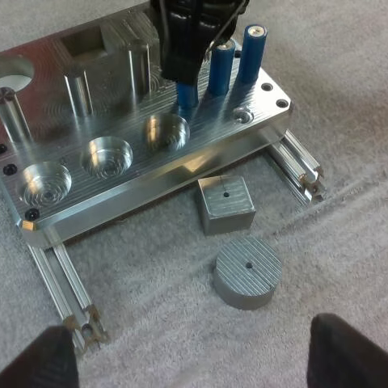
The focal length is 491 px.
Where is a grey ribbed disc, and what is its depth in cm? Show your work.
Pixel: (247, 271)
Opposite edges: (233, 306), (259, 240)
Apparent size = √((259 - 233)² + (306 - 240)²) = 71 px
Physical size ≈ 5.4 cm
Depth = focal length · physical size / apparent size = 491 · 5.4 / 71 = 37.3 cm
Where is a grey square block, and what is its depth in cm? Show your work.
Pixel: (226, 205)
Opposite edges: (221, 175), (231, 231)
Apparent size = √((231 - 221)² + (231 - 175)²) = 57 px
Physical size ≈ 4.7 cm
Depth = focal length · physical size / apparent size = 491 · 4.7 / 57 = 40.5 cm
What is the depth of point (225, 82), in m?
0.408
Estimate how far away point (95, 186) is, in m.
0.369
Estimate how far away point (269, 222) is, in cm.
41.9
